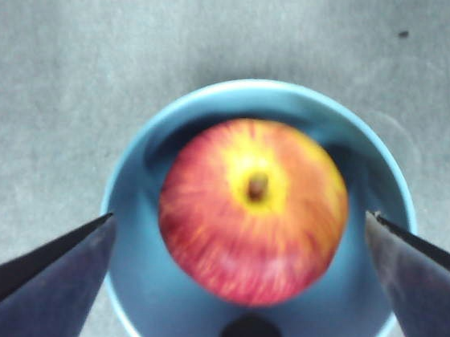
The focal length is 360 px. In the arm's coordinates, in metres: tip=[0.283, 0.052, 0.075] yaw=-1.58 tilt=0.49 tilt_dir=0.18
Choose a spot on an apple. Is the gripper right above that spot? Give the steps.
Apple: pixel (254, 210)
Going straight down, the gripper lands at: (245, 222)
Offset right in the picture ~ 0.003 m
Offset up in the picture ~ 0.005 m
Picture right, in the arm's axes = (cos(yaw), sin(yaw)) = (cos(-1.58), sin(-1.58)) = (-0.009, -1.000)
Picture up, in the arm's axes = (-sin(yaw), cos(yaw)) = (1.000, -0.009)
Move = offset right * picture right + offset up * picture up = 0.003 * (-0.009, -1.000) + 0.005 * (1.000, -0.009) = (0.005, -0.003) m
Target = tip + move = (0.283, 0.052) + (0.005, -0.003) = (0.288, 0.049) m
Distance to move = sqrt(0.005**2 + (-0.003)**2) = 0.006 m
Lined up (within 0.02 m)? 0.006 < 0.02, so yes
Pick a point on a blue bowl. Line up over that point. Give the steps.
Blue bowl: pixel (142, 178)
Going straight down, the gripper lands at: (245, 222)
Offset right in the picture ~ -0.047 m
Offset up in the picture ~ 0.017 m
Picture right, in the arm's axes = (cos(yaw), sin(yaw)) = (cos(-1.58), sin(-1.58)) = (-0.009, -1.000)
Picture up, in the arm's axes = (-sin(yaw), cos(yaw)) = (1.000, -0.009)
Move = offset right * picture right + offset up * picture up = -0.047 * (-0.009, -1.000) + 0.017 * (1.000, -0.009) = (0.017, 0.047) m
Target = tip + move = (0.283, 0.052) + (0.017, 0.047) = (0.300, 0.099) m
Distance to move = sqrt(0.017**2 + 0.047**2) = 0.050 m
Lined up before moving (within 0.02 m)? 0.050 >= 0.02, so no
